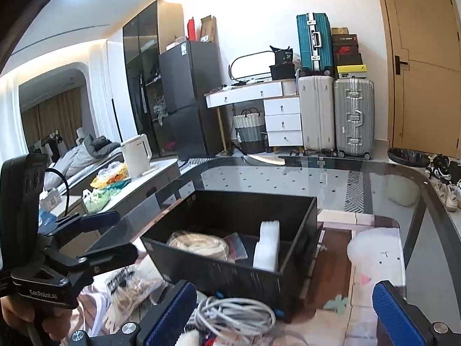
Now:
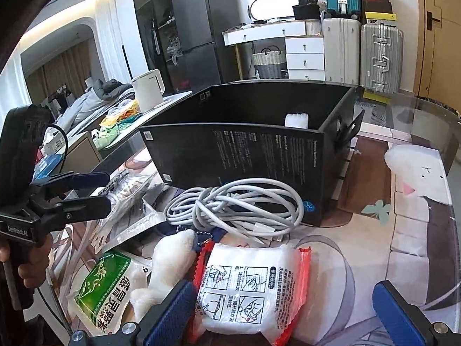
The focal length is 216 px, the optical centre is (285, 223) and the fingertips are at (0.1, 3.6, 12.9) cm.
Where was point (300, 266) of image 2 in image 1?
out of view
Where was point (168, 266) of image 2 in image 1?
out of view
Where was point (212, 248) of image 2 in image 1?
[212, 344]
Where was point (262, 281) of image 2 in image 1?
out of view
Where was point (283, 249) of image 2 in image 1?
out of view
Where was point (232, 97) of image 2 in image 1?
[215, 204]
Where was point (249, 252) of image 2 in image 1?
out of view
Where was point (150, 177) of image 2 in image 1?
[151, 273]
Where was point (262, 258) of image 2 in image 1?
out of view
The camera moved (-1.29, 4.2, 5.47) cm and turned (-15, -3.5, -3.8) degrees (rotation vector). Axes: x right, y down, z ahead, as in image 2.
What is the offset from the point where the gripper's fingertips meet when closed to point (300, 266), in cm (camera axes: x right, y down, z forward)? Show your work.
In image 1: out of view, so can't triangulate
Depth by eye ~ 12.1 cm
Right of the camera = (x - centre x) * depth / focal length = (300 - 285) * 12.1 / 216 = 0.8 cm
Down from the camera = (y - centre y) * depth / focal length = (266 - 223) * 12.1 / 216 = 2.4 cm
From the fingertips = (right, down, depth) - fingertips = (0.8, 2.4, 12.1) - (0.1, 3.6, 12.9) = (0.7, -1.2, -0.8) cm
Between the fingers? maybe
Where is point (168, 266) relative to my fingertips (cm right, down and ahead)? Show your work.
In image 1: out of view, so can't triangulate
Depth by eye ~ 11.8 cm
Right of the camera ~ -7.2 cm
Down from the camera ~ 2.7 cm
From the fingertips = (right, down, depth) - fingertips = (-7.2, 2.7, 11.8) - (0.1, 3.6, 12.9) = (-7.3, -0.9, -1.1) cm
Between the fingers? no
